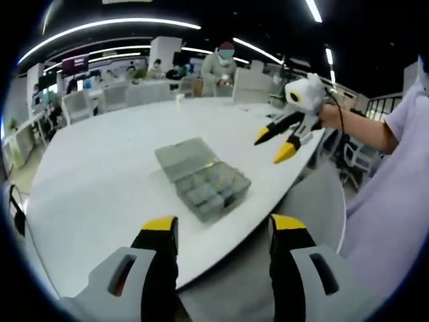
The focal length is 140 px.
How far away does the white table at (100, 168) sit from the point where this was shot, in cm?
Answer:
approximately 36.9 centimeters
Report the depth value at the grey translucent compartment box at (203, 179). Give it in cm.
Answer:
approximately 35.6 centimeters
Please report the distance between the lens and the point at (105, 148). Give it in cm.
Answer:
approximately 45.9 centimeters
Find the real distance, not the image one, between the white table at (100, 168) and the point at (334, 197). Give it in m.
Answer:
approximately 0.671 meters
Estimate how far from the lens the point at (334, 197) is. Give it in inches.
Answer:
approximately 8.3 inches
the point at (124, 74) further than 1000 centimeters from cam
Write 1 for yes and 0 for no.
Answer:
0
